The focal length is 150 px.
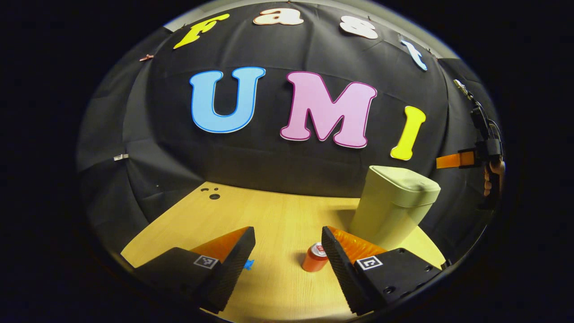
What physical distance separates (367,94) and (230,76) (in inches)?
21.62

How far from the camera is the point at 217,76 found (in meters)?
0.428

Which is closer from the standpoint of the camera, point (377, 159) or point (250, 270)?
point (250, 270)

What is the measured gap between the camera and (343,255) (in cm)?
8.3

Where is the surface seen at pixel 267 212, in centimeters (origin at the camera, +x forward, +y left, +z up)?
(55.7, 8.3, -21.6)

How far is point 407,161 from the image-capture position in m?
0.498

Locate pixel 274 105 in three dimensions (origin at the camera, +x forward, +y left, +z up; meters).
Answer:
(0.498, 0.049, 0.258)

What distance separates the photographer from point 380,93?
41.7 cm

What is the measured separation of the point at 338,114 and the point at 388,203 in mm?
397

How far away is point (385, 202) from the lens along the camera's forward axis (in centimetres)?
28.4

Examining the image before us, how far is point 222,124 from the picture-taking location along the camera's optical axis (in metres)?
0.518

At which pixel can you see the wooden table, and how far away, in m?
[269,215], 0.542 m

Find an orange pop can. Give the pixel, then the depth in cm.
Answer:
[314,258], 26.2 cm

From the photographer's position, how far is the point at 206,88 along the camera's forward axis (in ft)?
1.470

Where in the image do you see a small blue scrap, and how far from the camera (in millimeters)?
[249, 264], 302 millimeters

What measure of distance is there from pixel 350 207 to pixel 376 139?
383mm

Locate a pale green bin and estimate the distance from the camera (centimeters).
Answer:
(395, 211), 24.8 centimeters

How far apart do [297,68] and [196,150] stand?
597 millimetres

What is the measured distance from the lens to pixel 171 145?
55.7 centimetres

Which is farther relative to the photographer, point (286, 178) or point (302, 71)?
point (286, 178)
